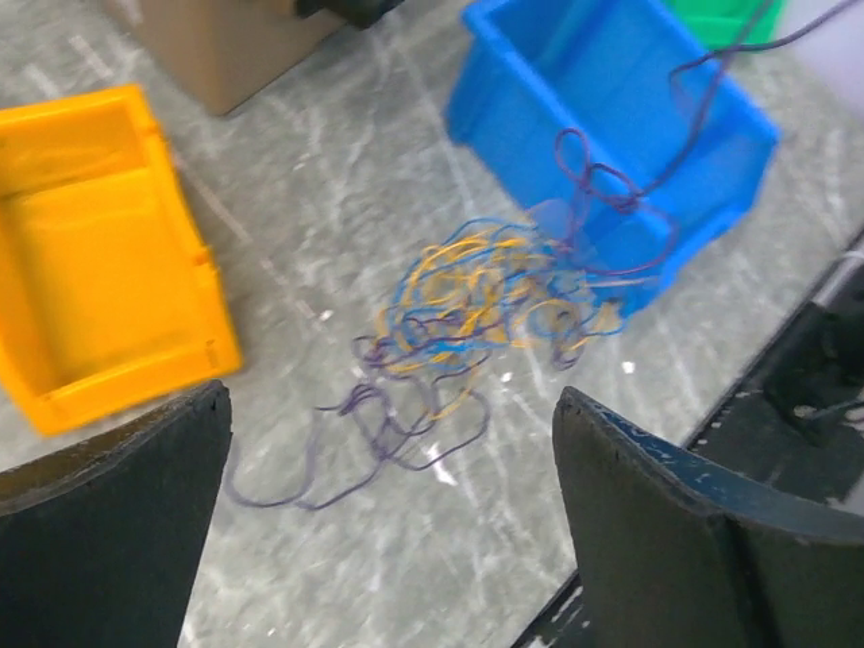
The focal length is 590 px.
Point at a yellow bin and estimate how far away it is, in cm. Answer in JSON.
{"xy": [81, 255], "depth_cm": 39.1}
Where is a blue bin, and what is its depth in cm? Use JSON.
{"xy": [570, 61], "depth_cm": 51.8}
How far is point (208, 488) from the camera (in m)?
0.13
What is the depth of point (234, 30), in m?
0.36
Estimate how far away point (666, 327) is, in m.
0.49
